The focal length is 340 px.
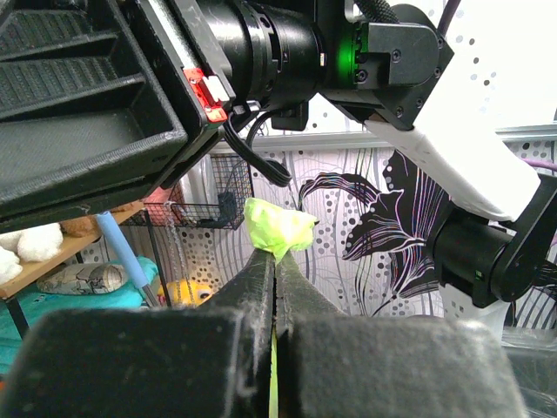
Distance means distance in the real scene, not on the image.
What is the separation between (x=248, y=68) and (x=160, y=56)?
0.164ft

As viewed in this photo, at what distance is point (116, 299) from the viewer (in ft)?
1.830

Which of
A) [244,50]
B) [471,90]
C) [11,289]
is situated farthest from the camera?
[471,90]

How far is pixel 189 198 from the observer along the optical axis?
26.77 inches

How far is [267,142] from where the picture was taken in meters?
0.745

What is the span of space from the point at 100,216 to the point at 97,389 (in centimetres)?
56.6

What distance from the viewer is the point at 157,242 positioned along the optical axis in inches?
30.36

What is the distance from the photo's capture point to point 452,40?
1.900 feet

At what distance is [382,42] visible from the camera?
0.575 ft

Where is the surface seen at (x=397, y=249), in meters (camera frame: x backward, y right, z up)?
(-0.770, 0.271, -0.080)

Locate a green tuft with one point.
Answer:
(278, 229)

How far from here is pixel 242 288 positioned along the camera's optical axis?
0.305 ft

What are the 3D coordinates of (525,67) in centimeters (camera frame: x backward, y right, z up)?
(-56.7, 41.9, 24.9)

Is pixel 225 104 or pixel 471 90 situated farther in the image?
pixel 471 90

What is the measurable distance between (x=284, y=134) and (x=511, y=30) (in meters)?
0.434

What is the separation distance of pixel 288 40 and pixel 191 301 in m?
0.848

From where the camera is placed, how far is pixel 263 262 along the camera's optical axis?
11.6 cm

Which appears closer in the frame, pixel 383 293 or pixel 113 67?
pixel 113 67
